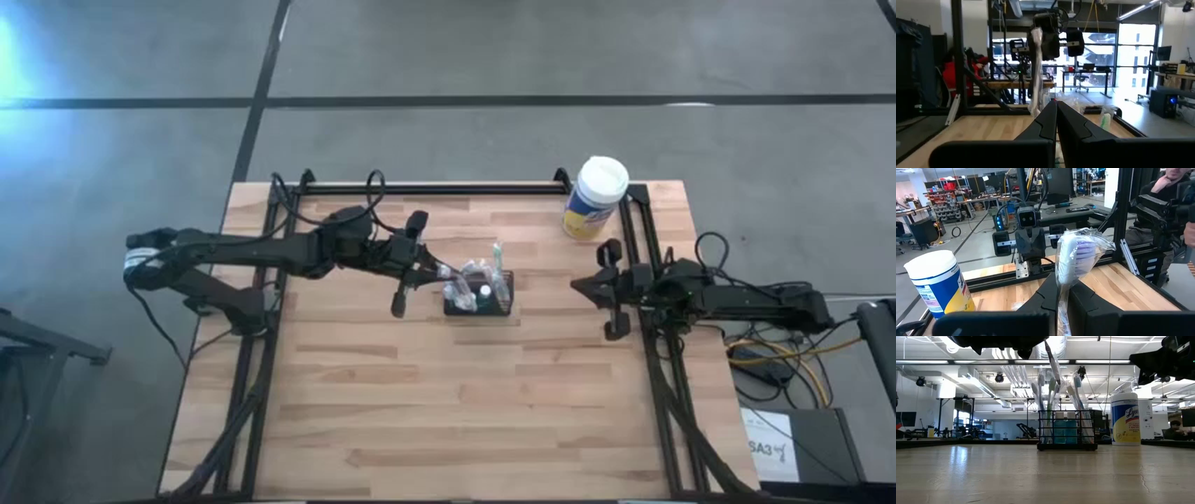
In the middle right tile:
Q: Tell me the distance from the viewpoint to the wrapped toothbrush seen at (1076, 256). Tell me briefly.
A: 7.9 cm from the camera.
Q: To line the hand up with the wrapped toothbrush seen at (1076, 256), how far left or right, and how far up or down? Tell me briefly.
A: Approximately 0.5 cm to the right and 2.7 cm up.
